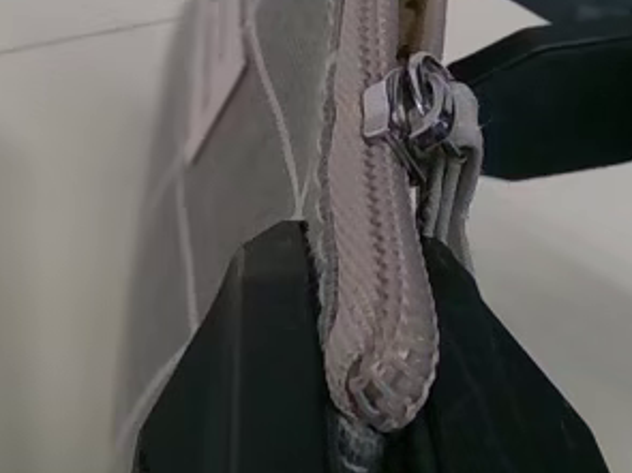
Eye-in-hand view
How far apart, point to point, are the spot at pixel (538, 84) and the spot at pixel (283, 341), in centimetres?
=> 7.7
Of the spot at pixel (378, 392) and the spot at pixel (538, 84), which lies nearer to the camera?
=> spot at pixel (378, 392)
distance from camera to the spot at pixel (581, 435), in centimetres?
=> 6.6
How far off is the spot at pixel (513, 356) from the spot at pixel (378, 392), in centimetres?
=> 1.2
